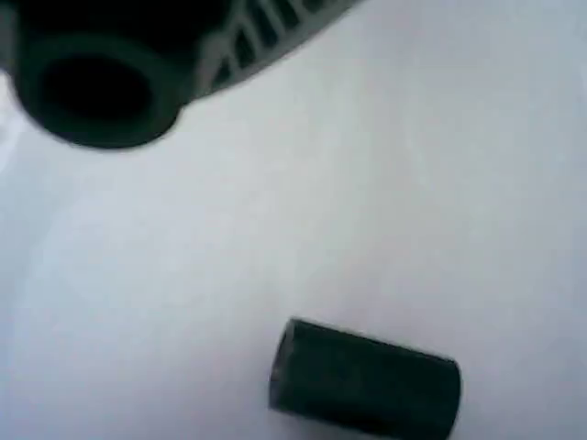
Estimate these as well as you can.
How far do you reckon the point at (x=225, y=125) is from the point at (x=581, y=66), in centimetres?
16.4 cm.
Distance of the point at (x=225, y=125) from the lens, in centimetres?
20.2 cm.
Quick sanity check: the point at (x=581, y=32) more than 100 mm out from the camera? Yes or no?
Yes.
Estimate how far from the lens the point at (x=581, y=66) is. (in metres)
0.185 m.
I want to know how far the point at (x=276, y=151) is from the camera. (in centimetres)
20.5 cm.
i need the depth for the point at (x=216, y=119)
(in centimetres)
20.2 cm.
